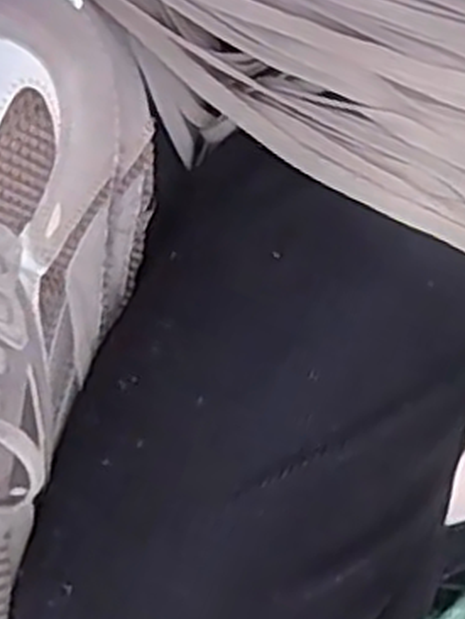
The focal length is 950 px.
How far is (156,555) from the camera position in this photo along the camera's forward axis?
29.1cm

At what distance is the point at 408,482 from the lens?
12.69 inches

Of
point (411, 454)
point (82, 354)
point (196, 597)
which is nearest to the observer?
point (196, 597)

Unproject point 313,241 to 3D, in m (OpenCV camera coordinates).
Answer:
(0.027, -0.023, 0.317)

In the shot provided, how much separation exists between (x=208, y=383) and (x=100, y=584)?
6.6 centimetres

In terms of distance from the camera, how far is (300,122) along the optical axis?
0.329 meters

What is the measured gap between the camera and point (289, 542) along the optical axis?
0.297 m

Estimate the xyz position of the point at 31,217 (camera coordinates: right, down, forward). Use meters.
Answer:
(-0.068, -0.032, 0.323)

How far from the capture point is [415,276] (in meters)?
0.316

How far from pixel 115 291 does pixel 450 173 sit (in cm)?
13.7

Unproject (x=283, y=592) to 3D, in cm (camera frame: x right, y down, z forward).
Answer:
(1.6, 8.4, 29.7)

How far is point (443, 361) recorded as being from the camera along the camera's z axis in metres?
0.320

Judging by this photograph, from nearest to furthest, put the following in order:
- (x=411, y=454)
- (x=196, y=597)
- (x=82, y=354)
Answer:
(x=196, y=597), (x=411, y=454), (x=82, y=354)

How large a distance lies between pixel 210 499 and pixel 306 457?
0.032 m

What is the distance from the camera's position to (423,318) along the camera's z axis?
0.316 metres

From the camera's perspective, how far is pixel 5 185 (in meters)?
0.310

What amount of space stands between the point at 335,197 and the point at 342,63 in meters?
0.048

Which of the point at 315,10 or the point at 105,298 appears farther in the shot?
the point at 105,298

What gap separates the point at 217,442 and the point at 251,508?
22 mm

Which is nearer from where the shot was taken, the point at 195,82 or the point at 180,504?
the point at 180,504

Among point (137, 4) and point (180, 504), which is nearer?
point (180, 504)

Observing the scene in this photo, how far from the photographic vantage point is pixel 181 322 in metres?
0.323

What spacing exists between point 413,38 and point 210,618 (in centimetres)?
19.9
